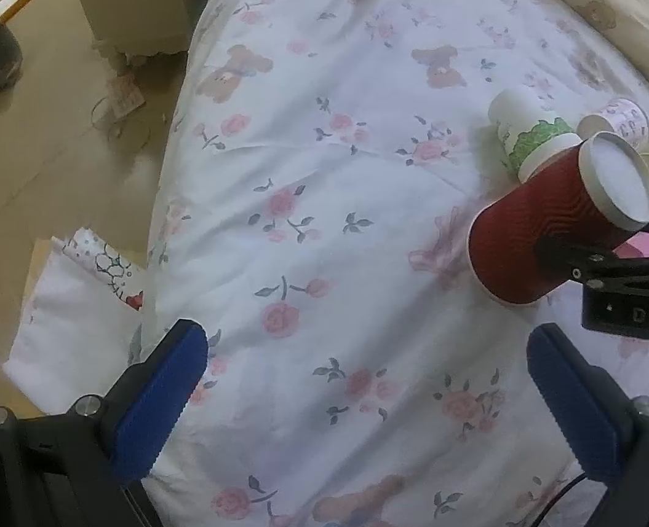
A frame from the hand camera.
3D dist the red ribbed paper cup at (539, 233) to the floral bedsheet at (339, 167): 0.150 meters.
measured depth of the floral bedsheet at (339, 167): 0.275 meters.
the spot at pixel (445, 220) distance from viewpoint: 0.270 meters.
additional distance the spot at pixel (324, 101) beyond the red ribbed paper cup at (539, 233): 0.093 meters.
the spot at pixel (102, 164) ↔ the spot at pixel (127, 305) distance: 0.470 meters.
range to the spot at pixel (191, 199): 0.240 meters.
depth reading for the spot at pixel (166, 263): 0.229 meters.
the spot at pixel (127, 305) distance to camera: 0.530 meters.
